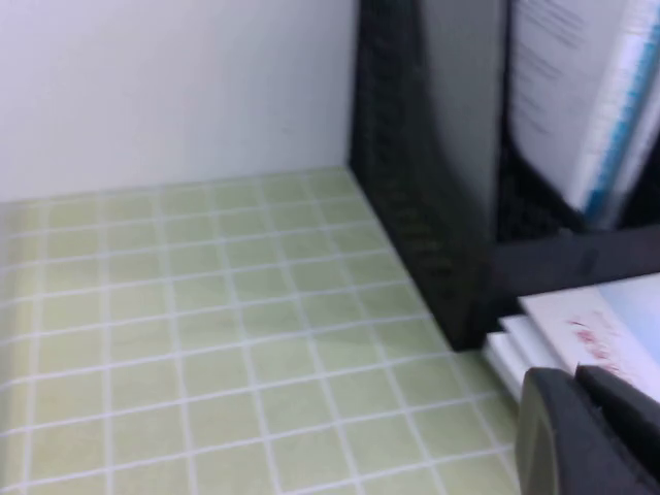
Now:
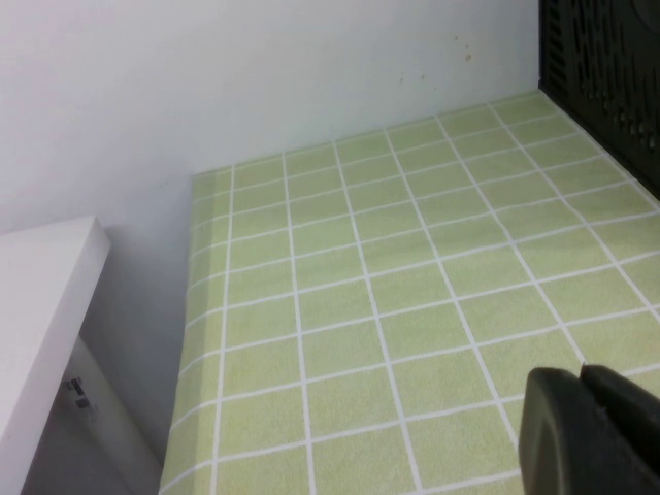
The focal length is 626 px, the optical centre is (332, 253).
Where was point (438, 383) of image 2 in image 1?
[232, 474]
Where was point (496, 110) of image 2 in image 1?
[310, 182]
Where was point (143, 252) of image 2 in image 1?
out of view
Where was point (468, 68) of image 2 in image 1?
[290, 139]
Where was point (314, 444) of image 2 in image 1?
out of view
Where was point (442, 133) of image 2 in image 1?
[261, 198]
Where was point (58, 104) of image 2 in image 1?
out of view
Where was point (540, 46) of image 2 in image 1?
[353, 131]
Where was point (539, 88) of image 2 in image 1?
[346, 166]
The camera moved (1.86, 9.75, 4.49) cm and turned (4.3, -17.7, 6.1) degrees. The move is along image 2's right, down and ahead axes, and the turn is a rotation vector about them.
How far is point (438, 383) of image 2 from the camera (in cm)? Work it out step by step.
Same point in image 1: (232, 474)
Lens distortion: small
Corrected for the turn = (232, 474) rotated by (-4.3, 17.7, -6.1) degrees = (454, 529)
Parallax in y = 529 - 383 = 146 px
Pixels from centre = 529 - 253 = 276 px
Depth = (focal length * move down - pixels from centre * move ahead) / parallax = (626 * 9.75 - 276 * 4.49) / 146 = (6103.5 - 1239.24) / 146 = 4864.26 / 146 = 33.3 cm
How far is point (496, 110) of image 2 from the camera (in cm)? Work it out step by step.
Same point in image 1: (310, 182)
Lens distortion: small
Corrected for the turn = (310, 182) rotated by (-4.3, 17.7, -6.1) degrees = (502, 220)
Parallax in y = 220 - 110 = 110 px
Pixels from centre = 220 - 253 = -33 px
Depth = (focal length * move down - pixels from centre * move ahead) / parallax = (626 * 9.75 - (-33) * 4.49) / 110 = (6103.5 - (-148.17)) / 110 = 6251.67 / 110 = 56.8 cm
